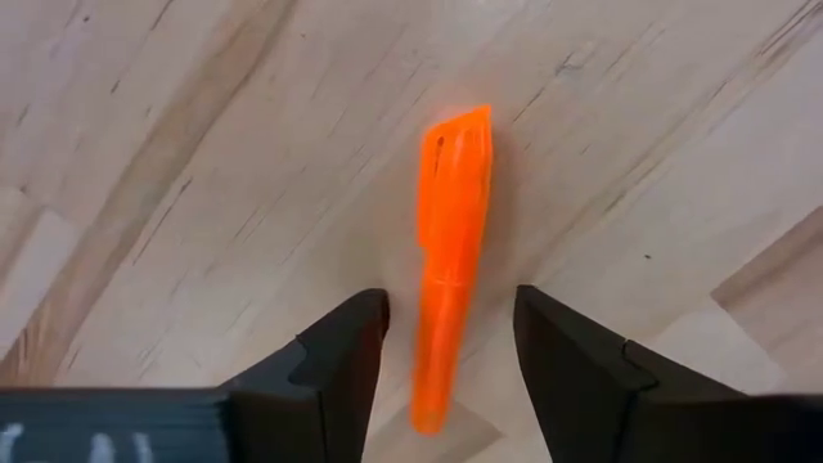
Measured from the fingertips, the orange marker located at [455, 166] is 4.2 centimeters away.
